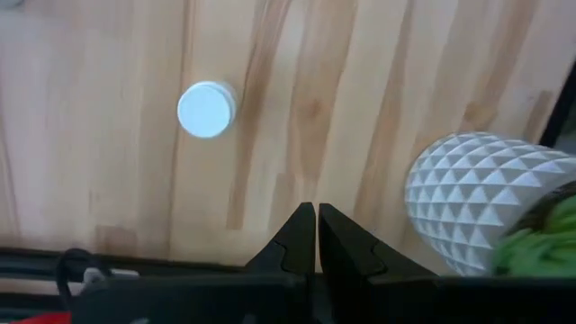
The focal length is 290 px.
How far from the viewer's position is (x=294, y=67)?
0.264 m

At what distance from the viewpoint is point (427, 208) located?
0.264 meters

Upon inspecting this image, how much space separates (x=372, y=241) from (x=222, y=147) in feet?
0.739

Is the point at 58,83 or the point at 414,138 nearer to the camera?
the point at 58,83

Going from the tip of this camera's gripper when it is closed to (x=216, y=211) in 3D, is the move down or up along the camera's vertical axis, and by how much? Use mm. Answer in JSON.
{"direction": "down", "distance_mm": 29}

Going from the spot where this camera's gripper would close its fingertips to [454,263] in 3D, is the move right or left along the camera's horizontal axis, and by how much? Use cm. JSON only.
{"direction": "right", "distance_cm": 12.5}

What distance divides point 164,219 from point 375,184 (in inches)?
8.75

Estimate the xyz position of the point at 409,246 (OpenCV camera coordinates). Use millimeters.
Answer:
(139, 96, 340)

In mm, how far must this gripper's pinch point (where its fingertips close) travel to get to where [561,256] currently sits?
168

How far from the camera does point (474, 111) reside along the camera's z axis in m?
0.297

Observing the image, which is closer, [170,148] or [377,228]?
[170,148]

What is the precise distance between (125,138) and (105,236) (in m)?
0.107

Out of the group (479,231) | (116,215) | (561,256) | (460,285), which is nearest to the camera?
(460,285)

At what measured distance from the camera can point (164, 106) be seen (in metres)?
0.261

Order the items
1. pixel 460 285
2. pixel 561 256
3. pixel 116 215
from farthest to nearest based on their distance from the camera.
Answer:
pixel 116 215 → pixel 561 256 → pixel 460 285

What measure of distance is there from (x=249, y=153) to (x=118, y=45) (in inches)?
5.66

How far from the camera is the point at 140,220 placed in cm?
29.3

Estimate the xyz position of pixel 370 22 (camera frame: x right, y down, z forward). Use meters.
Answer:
(0.071, -0.127, 0.259)

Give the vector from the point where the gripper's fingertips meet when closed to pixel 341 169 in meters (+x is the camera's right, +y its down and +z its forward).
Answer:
(0.042, -0.014, 0.191)

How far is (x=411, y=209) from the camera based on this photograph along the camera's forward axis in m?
0.294

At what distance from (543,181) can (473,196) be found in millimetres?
43

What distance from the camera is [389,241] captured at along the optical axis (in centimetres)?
33.5

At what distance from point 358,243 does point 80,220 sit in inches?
12.27

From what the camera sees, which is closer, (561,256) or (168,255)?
(561,256)

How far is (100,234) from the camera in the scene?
0.292m

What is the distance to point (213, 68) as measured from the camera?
256 millimetres

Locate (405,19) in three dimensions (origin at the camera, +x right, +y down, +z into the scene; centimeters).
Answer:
(10.4, -13.2, 26.2)
